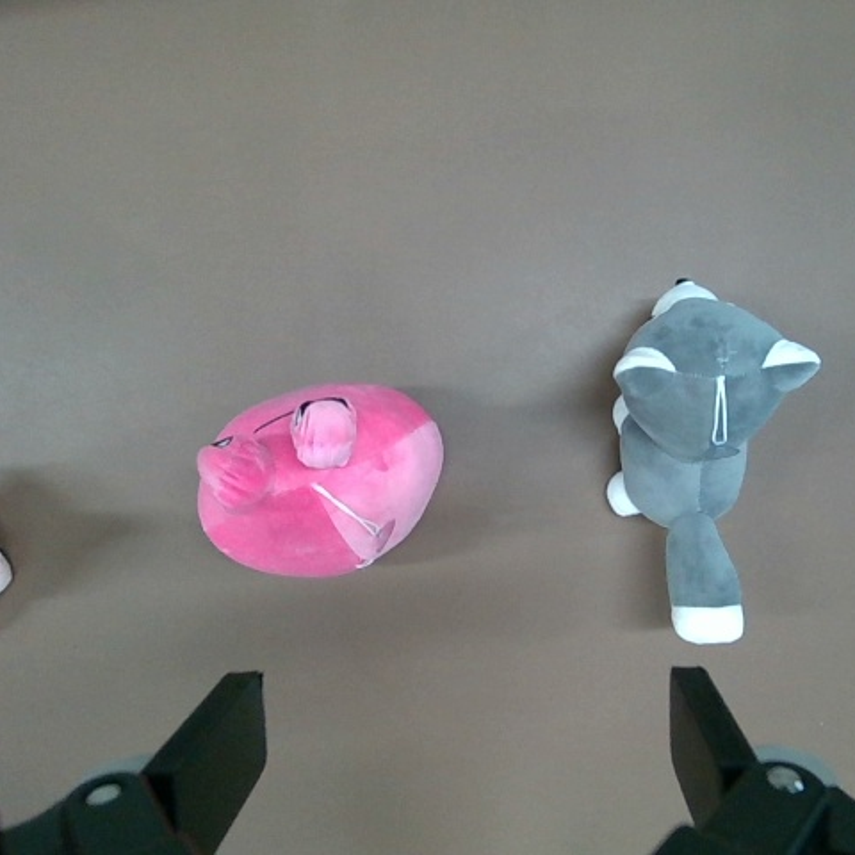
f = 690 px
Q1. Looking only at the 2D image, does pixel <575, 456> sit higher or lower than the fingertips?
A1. higher

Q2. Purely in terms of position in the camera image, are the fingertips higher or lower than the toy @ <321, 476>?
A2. lower

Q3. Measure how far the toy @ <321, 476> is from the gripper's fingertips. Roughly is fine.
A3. 0.32 m

